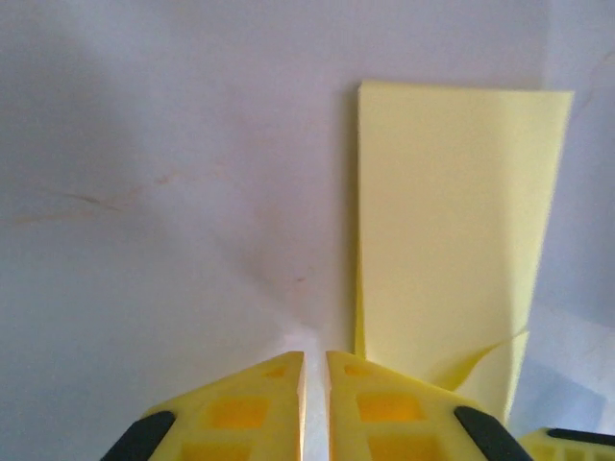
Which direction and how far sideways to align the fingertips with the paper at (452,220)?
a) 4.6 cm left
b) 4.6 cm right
b
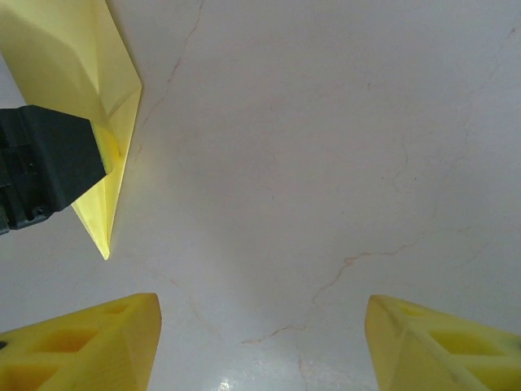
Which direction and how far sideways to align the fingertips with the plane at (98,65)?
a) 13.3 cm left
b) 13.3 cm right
a
